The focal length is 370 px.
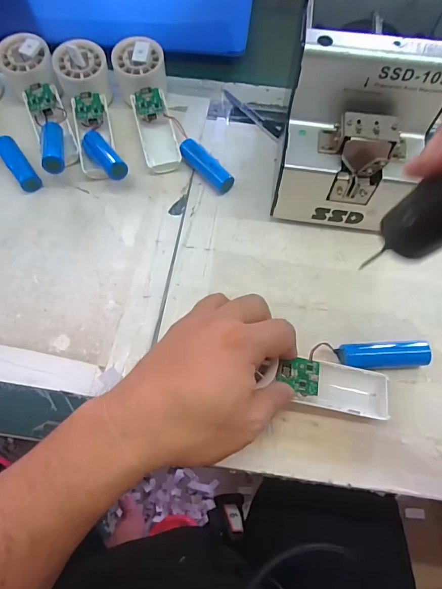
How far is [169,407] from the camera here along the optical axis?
21.3 cm

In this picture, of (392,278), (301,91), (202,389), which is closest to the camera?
(202,389)

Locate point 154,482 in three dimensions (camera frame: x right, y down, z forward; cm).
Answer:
(-16.4, 46.5, 92.0)

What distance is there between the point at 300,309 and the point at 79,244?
0.229 metres

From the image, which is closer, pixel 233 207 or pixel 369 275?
pixel 369 275

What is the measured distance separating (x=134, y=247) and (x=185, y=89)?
23.0 cm

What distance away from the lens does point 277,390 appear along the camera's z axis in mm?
271

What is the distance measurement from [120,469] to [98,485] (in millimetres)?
14

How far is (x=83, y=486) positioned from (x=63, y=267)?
0.752ft

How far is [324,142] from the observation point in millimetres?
323

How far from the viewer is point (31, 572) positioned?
0.198 metres

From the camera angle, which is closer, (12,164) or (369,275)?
(369,275)

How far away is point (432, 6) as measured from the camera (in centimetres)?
31.3

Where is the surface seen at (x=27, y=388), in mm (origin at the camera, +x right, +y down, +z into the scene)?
(-166, 80, 319)

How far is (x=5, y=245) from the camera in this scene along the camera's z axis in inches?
14.62

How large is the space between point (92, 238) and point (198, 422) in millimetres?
241

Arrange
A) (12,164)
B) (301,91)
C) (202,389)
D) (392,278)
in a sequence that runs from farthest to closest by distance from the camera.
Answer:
(12,164), (392,278), (301,91), (202,389)

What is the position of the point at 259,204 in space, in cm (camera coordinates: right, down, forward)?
(4.1, -9.6, 39.9)

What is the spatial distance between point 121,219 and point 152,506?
0.790 metres

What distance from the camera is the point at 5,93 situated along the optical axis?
46.2 cm

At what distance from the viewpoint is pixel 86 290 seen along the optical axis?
35.5 centimetres

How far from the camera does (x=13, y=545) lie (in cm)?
18.7
